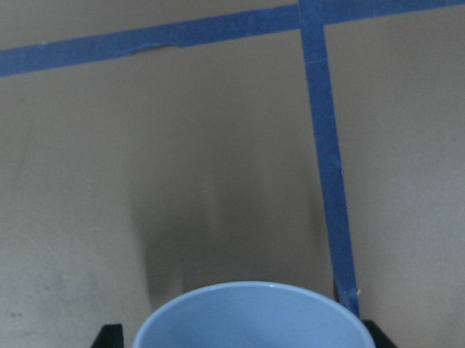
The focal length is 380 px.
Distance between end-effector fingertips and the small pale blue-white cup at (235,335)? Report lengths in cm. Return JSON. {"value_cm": 0.5}
